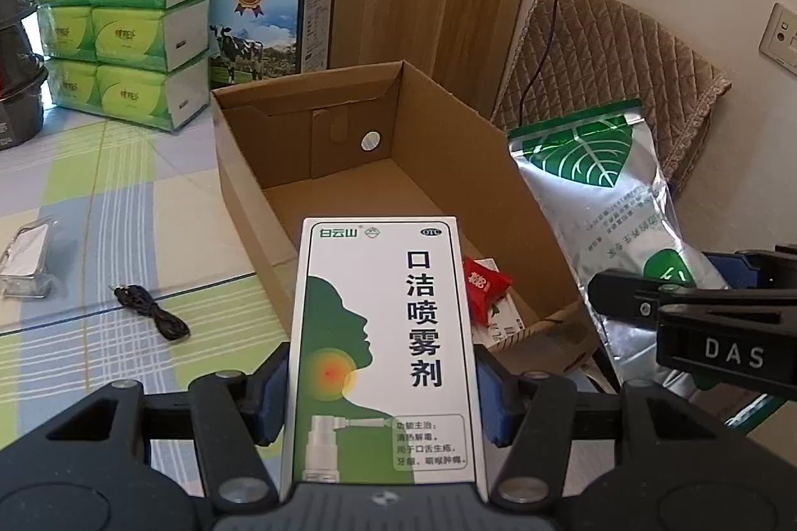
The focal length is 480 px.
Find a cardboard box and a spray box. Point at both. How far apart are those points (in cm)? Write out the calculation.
Cardboard box: at (271, 11), depth ≈ 55.2 cm
Spray box: at (385, 395), depth ≈ 12.5 cm
Offset across the image ≈ 36.2 cm
Depth offset = 55.2 - 12.5 = 42.7 cm
Total distance = sqrt(offset across the image^2 + depth offset^2) = sqrt(36.2^2 + 42.7^2) = 56.0 cm
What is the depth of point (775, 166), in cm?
53.4
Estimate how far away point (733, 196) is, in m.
0.617
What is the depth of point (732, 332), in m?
0.106
